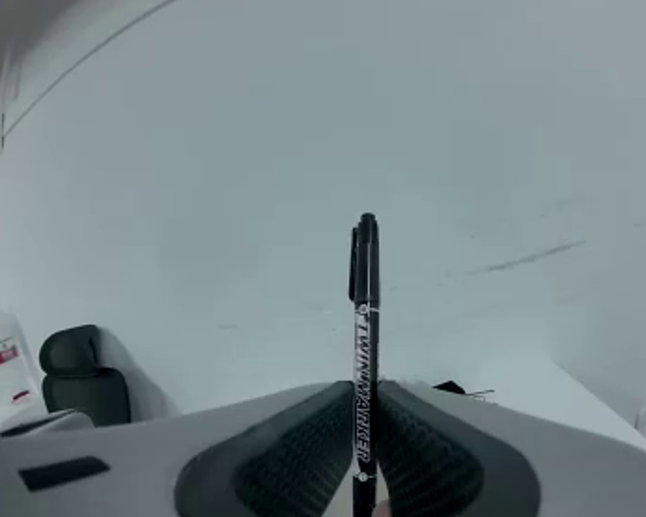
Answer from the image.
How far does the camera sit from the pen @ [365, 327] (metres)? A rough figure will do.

0.12

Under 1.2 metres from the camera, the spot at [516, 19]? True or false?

True

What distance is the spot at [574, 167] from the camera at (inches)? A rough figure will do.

21

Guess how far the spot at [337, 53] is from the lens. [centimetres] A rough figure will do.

65

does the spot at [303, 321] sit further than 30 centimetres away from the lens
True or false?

True

